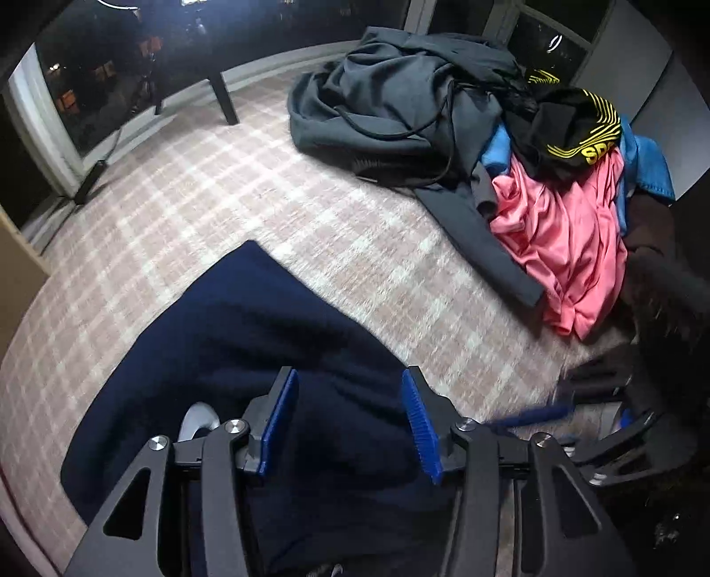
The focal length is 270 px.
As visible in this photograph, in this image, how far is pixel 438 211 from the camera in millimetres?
252

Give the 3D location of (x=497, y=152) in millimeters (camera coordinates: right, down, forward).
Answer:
(144, -147, 213)

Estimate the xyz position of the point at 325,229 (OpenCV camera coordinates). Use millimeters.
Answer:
(-25, -68, 252)

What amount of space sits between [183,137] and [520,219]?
44.1 cm

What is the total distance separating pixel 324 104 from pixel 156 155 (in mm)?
251

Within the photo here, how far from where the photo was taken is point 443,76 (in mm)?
212

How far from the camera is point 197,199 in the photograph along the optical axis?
25.7 centimetres

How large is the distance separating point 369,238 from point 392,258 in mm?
29

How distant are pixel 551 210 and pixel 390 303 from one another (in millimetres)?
194

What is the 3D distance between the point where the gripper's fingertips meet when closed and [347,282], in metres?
0.11

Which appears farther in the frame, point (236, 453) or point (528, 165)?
point (528, 165)

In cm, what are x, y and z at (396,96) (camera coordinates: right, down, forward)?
(5.0, -22.6, 23.8)

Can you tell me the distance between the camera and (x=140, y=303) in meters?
0.21

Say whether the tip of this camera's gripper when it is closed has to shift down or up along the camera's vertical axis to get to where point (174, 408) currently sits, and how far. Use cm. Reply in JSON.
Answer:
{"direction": "down", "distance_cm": 3.8}

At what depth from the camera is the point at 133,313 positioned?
0.675 feet

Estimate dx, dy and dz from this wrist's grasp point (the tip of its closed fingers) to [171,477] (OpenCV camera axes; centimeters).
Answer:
(-5.2, 1.6, -7.7)

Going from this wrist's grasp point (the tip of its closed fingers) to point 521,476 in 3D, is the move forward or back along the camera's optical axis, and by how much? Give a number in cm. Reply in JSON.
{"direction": "back", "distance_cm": 7.1}

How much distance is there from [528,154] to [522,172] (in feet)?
0.08

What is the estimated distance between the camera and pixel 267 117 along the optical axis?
31.0 centimetres

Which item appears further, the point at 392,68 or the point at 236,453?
the point at 392,68

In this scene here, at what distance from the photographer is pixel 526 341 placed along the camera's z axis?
0.22 meters

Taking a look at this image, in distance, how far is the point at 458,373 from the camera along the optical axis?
207 millimetres

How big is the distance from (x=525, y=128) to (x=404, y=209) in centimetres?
17.7

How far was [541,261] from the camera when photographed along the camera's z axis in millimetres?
203
